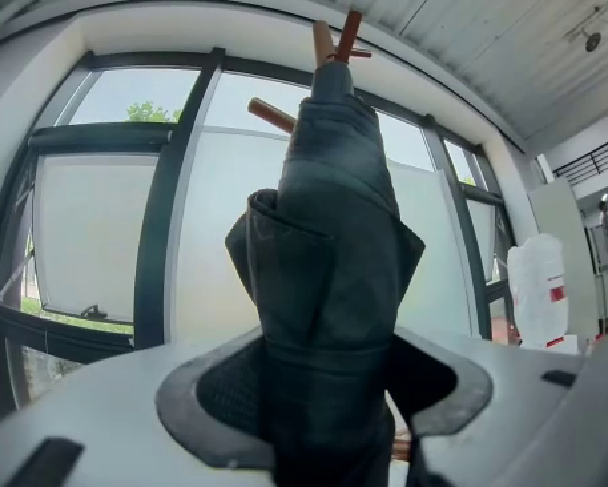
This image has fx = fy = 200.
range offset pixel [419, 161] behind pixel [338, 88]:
1128mm
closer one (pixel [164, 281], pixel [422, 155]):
pixel [164, 281]
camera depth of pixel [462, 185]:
1164mm
